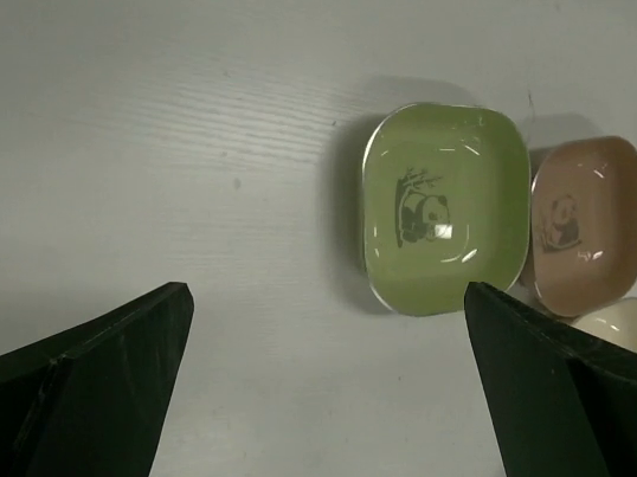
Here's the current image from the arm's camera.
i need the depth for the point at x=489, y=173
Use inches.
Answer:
around 13.8 in
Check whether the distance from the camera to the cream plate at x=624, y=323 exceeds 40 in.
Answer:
no
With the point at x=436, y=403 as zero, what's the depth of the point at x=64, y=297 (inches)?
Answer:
around -4.2 in
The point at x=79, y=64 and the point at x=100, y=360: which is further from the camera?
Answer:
the point at x=79, y=64
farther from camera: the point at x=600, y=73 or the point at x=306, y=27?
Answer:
the point at x=600, y=73
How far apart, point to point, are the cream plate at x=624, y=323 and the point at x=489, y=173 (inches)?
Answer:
around 8.7 in
